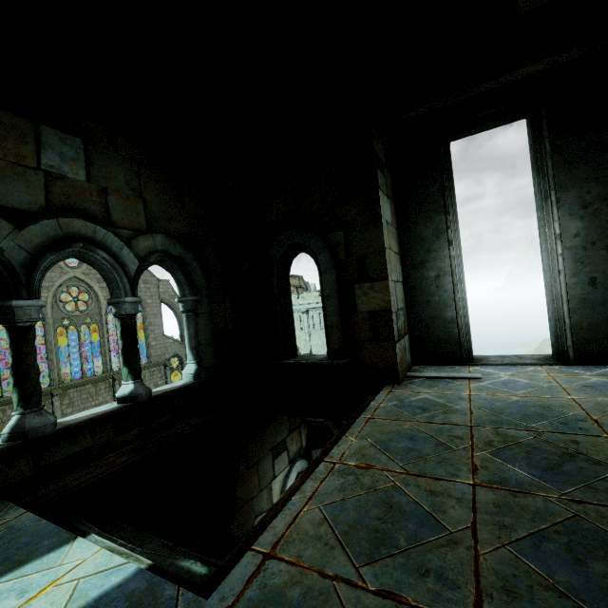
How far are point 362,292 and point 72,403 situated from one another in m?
31.3

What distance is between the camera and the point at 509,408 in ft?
10.1

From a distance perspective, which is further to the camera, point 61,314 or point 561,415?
point 61,314

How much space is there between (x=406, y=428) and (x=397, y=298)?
2282 mm

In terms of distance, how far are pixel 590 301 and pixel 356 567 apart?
4830mm

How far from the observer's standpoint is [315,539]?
1.63 meters

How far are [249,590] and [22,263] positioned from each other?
3.10 m

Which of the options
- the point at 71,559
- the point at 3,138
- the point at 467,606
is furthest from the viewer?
the point at 3,138

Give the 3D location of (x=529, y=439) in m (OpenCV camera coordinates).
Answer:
(1.80, 1.08, 2.43)

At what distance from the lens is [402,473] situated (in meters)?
2.15

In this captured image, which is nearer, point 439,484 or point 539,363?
point 439,484

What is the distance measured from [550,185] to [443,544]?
4.96 metres

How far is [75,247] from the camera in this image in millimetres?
3105

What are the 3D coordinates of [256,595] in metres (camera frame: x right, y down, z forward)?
(-0.21, 1.29, 1.35)

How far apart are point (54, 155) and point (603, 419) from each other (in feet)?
18.6

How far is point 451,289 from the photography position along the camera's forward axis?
5.03 m

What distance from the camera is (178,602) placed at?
135cm

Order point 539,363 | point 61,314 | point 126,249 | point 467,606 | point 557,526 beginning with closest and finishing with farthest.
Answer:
point 467,606 < point 557,526 < point 126,249 < point 539,363 < point 61,314

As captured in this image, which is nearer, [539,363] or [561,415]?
[561,415]

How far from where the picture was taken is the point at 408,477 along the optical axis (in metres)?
2.10

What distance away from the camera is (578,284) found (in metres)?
4.27

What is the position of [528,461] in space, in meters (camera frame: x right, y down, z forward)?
(1.58, 1.10, 2.13)

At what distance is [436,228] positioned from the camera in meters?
5.09
